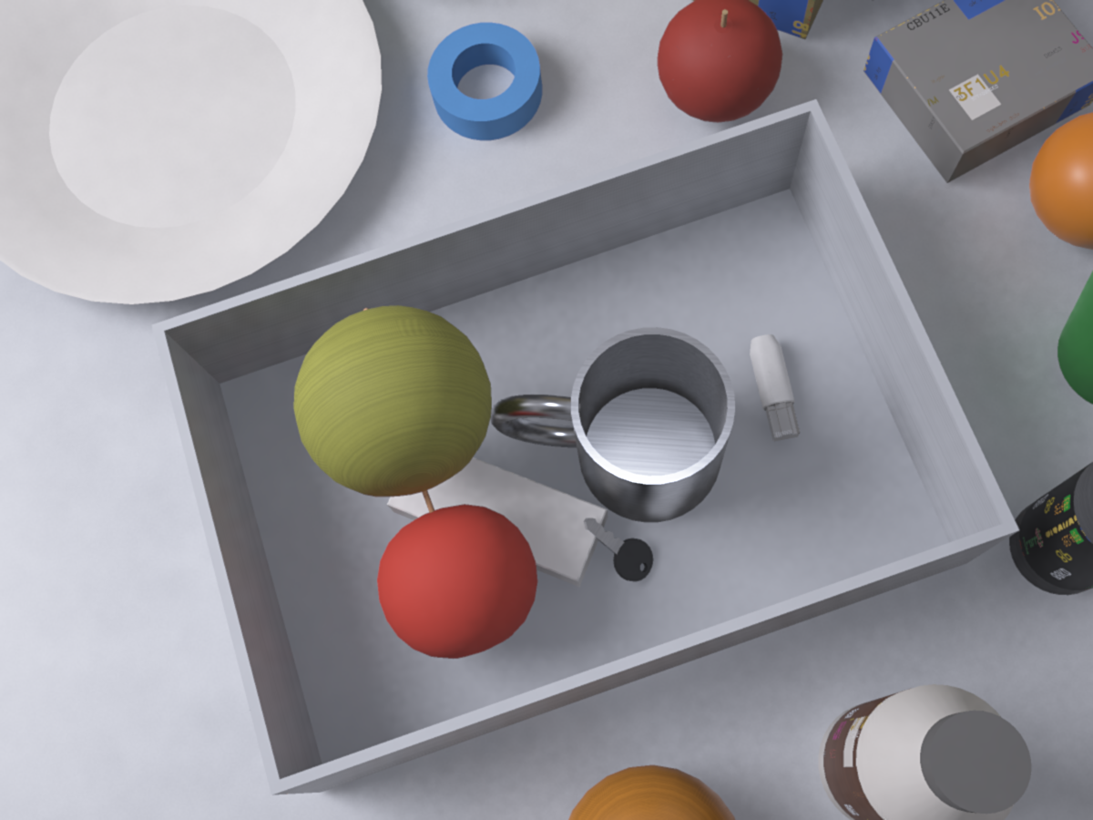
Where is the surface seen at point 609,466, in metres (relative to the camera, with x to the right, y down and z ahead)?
(0.025, 0.022, 0.473)

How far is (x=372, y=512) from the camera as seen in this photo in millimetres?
553

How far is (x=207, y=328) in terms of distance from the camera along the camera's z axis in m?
0.52

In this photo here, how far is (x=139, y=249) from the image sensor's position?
593mm

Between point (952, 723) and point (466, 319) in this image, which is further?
point (466, 319)

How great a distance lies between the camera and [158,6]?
64.0cm

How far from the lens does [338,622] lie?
0.54 metres

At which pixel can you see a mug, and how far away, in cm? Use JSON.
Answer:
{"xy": [638, 422], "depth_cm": 55.2}

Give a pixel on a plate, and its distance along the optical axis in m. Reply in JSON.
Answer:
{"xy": [175, 137], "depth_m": 0.616}

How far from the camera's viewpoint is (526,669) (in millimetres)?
527

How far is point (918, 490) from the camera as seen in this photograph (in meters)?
0.54

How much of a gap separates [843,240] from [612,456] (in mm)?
141

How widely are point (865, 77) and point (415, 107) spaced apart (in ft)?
0.75

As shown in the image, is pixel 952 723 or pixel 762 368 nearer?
pixel 952 723

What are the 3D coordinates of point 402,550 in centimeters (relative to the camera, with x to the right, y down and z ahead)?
(-5.8, 5.6, 48.0)

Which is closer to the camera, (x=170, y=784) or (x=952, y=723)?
(x=952, y=723)

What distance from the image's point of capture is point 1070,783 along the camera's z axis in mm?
501

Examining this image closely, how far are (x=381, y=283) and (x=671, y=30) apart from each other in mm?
184

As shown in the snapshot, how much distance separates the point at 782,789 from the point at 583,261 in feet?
0.84
